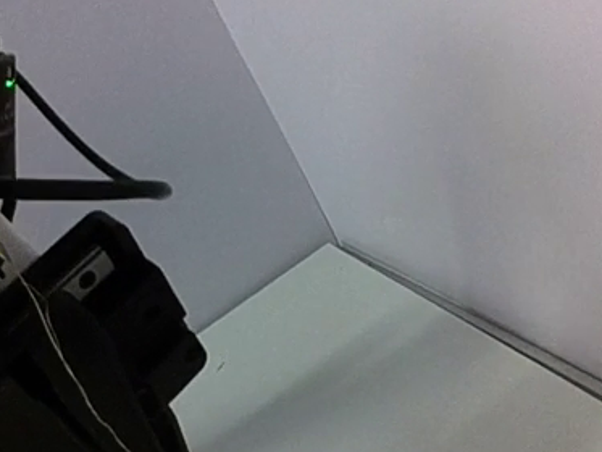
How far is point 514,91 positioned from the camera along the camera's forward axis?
0.29 meters

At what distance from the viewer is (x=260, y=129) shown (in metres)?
0.65

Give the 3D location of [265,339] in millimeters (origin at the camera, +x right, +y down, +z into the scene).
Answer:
(-38, 120, 578)

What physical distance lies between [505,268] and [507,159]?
0.11 m

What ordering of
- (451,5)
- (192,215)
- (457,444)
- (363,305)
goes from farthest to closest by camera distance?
(192,215) → (363,305) → (457,444) → (451,5)

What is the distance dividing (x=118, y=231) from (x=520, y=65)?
226 mm

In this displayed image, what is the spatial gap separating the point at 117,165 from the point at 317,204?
0.25 meters

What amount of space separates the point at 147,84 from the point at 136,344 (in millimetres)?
455

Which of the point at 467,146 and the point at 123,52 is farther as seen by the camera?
the point at 123,52

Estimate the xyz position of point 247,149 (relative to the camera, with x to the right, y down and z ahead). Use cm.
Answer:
(-6.2, -9.0, 64.3)

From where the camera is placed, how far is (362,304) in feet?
1.83

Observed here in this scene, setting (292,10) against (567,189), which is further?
(292,10)

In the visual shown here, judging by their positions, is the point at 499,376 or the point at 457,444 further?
the point at 499,376

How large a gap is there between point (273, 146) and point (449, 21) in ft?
1.22

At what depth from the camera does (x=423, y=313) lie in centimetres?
49.9

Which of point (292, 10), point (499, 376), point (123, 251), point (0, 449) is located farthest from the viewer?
point (292, 10)

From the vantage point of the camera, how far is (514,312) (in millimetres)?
429

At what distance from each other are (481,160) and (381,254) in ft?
0.88

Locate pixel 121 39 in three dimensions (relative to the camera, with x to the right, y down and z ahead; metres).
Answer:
(-0.190, -0.201, 0.551)

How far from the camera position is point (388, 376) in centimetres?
45.1

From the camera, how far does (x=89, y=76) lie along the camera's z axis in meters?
0.55

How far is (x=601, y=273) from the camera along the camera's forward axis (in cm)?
30.7

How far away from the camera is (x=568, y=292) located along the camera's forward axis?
34.8 cm
